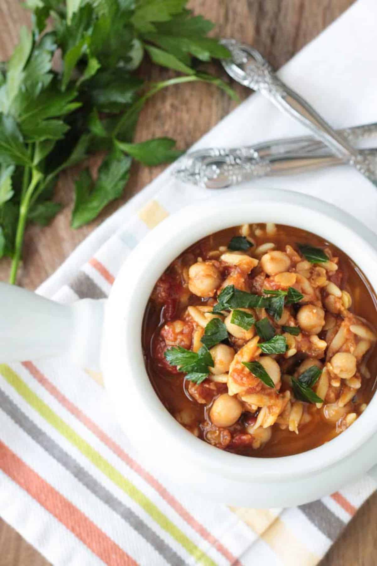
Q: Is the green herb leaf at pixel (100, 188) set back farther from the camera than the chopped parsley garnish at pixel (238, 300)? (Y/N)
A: Y
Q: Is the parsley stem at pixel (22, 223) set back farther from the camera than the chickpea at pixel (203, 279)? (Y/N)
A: Y
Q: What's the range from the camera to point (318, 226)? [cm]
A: 35.7 centimeters
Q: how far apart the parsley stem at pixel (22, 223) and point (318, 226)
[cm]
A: 14.1 centimeters
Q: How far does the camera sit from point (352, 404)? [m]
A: 0.355 meters
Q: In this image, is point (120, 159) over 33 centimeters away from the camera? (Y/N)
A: Y
